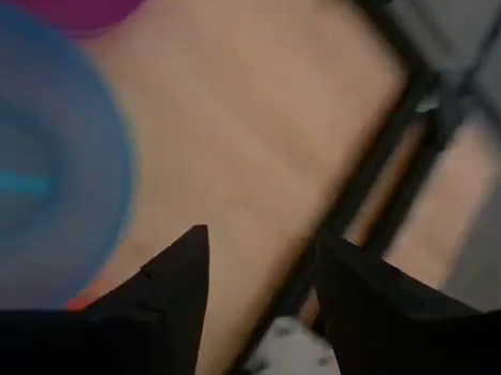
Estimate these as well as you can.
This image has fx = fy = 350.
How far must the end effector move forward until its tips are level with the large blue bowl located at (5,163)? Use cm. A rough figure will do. 13 centimetres
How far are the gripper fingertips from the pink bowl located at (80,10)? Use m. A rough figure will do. 0.23 metres
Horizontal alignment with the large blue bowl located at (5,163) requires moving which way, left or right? left
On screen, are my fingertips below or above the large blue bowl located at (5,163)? below
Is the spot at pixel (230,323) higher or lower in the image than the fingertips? lower
